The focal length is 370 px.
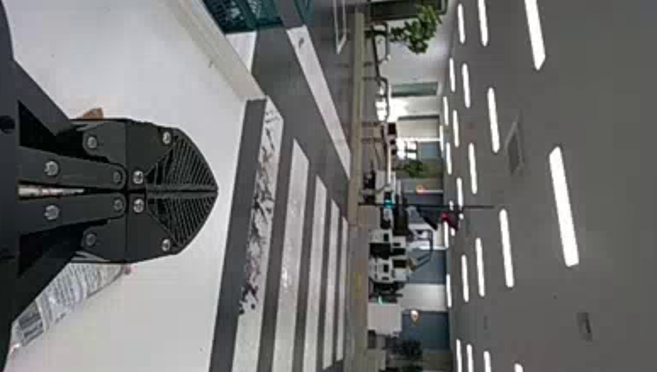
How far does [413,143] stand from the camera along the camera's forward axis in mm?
12822

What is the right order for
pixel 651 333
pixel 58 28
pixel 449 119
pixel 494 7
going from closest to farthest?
1. pixel 58 28
2. pixel 651 333
3. pixel 494 7
4. pixel 449 119

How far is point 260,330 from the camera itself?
8.778ft

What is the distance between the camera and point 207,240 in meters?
0.589

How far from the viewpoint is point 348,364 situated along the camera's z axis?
6.132m

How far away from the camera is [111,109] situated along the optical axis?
1.322 feet

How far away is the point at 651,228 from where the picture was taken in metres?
2.527

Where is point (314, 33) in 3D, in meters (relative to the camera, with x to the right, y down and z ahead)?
(-0.166, -1.855, 4.474)

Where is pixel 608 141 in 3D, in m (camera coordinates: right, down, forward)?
(2.323, -0.367, 3.047)

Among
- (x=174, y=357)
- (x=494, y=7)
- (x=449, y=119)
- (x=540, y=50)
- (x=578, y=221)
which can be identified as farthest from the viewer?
(x=449, y=119)

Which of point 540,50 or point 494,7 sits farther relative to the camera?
point 494,7

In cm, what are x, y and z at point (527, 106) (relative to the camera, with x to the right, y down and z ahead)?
(274.9, -110.7, 509.9)

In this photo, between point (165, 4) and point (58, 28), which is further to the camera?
point (165, 4)

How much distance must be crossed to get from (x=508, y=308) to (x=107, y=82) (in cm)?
681.3

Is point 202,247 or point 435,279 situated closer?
point 202,247

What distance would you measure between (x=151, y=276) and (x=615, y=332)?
3.698 metres

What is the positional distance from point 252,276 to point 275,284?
495 mm

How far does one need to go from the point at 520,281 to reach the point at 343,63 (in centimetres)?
452.7

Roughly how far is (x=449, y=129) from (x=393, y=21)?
3.946m

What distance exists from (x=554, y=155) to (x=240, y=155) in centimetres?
346.4

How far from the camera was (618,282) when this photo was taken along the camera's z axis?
2909 mm

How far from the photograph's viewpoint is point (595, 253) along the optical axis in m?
3.267

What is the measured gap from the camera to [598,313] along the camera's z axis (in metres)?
3.199
